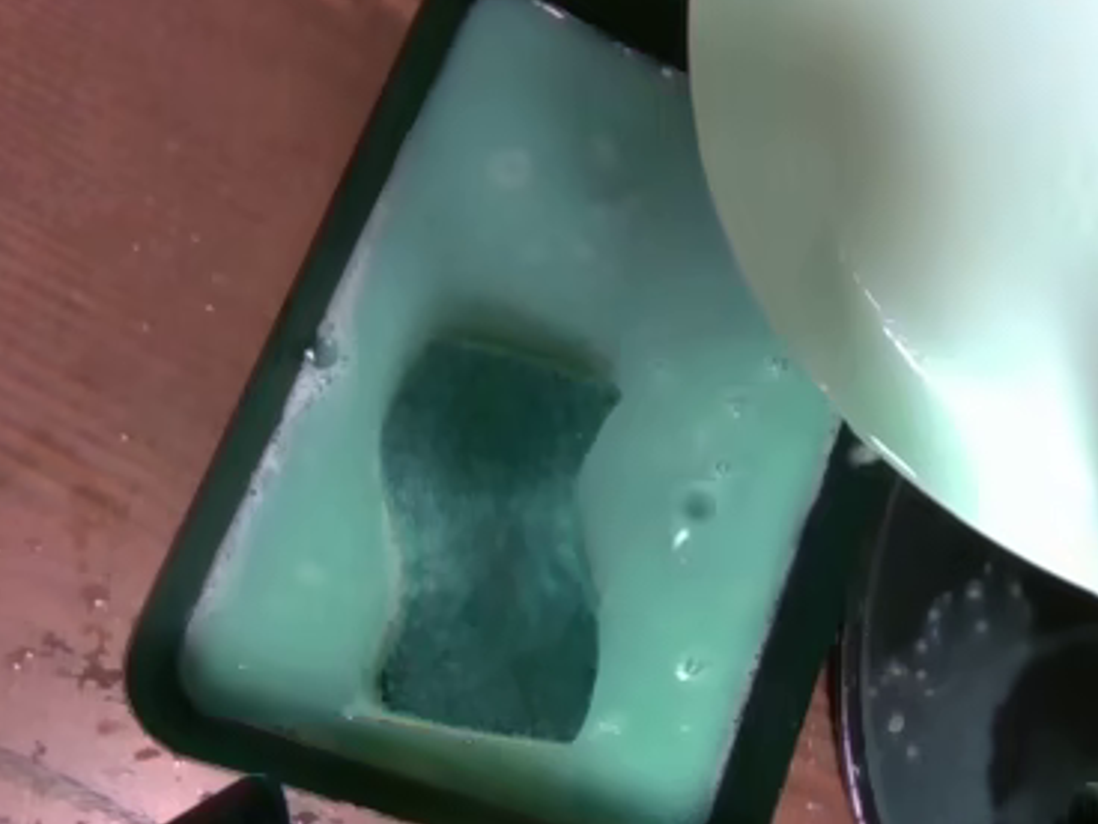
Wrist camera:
Find the true width of the dark teal sponge. Use centimeters. Roughly is fine. -> 6 centimetres.
Can you measure the dark teal sponge located at (493, 535) to the rectangular tray located at (460, 804), in centimeters? Roughly is fine. -> 8 centimetres.
How long do you think the dark teal sponge is, in centimeters? Roughly is fine. -> 12 centimetres.
I'd like the distance from the camera to the dark teal sponge. Use centimeters. Roughly is fine. -> 31 centimetres.
In this picture, how far from the camera is the rectangular tray, in centimeters? Roughly is fine. -> 30 centimetres.
